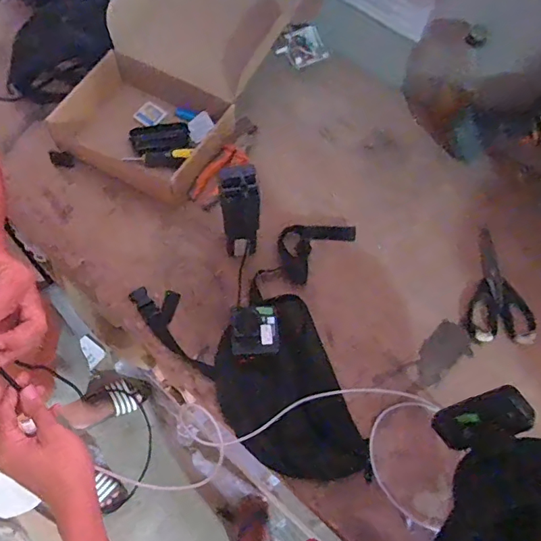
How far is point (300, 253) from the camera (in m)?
0.769
